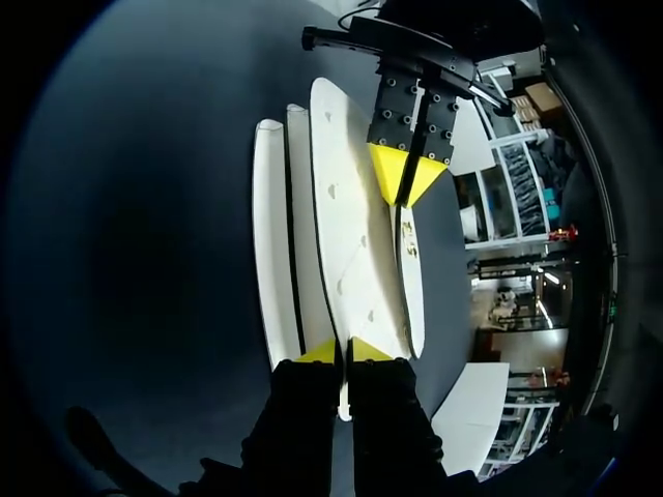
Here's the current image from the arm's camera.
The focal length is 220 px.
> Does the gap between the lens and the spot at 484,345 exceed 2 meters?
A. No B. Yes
B
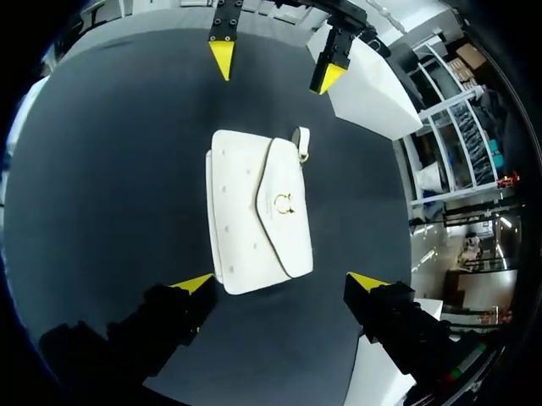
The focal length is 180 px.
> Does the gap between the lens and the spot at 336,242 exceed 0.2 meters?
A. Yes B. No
A
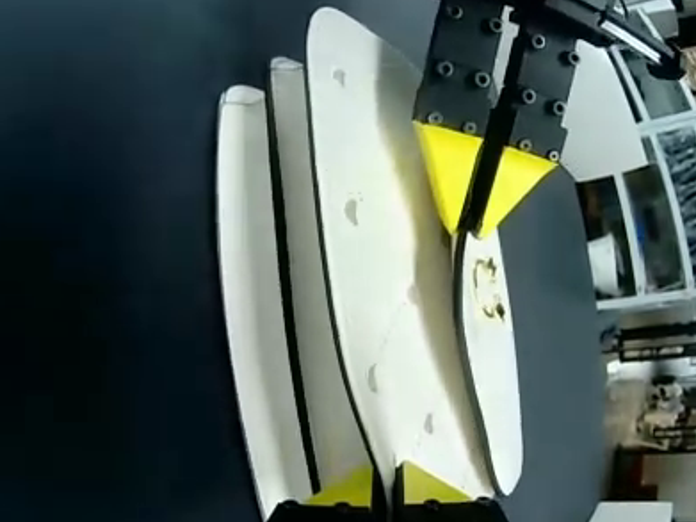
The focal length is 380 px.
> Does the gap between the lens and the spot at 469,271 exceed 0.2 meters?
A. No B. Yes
A
